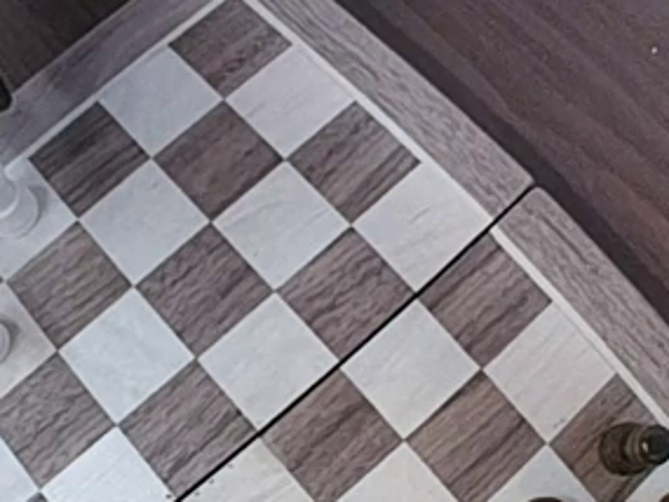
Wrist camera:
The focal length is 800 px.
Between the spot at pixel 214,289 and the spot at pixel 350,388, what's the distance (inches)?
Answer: approx. 2.0 in
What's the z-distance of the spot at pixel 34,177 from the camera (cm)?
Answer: approx. 24.5 cm
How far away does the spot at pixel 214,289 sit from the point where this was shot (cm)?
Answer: approx. 23.5 cm
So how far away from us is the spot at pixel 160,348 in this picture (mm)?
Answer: approx. 230 mm
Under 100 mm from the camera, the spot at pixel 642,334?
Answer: no
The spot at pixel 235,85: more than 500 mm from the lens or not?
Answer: no
